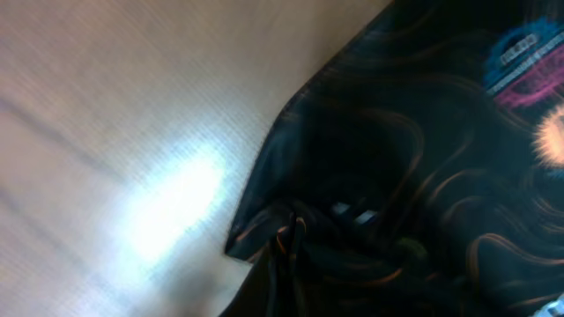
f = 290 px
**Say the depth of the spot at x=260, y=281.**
68 mm.

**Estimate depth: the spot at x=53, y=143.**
169 mm.

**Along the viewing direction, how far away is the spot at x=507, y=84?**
157 mm.

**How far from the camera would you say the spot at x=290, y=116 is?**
163 mm.

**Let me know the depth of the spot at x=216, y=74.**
159 mm.

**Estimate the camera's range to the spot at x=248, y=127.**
166 mm.

